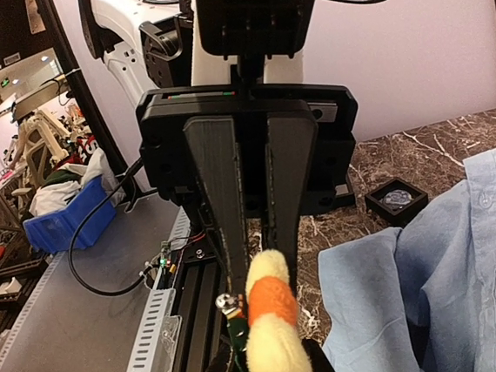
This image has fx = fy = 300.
which way does the small black square box located at (396, 199) move in the image to get to the brooch located at (233, 311), up or down? -> Down.
For moving the small black square box located at (396, 199) to the garment located at (470, 287), state the direction in the image: up or down. -> Down.
Keeping the brooch located at (233, 311) where it is, which way must the garment located at (470, 287) be moved to reach it, right or left? -> Left.
The small black square box located at (396, 199) is fixed in place; which horizontal direction should the brooch located at (233, 311) be shifted to reach it? -> Right.
Look at the garment located at (470, 287). Is the brooch located at (233, 311) farther from the camera than that, or closer? -> Closer.
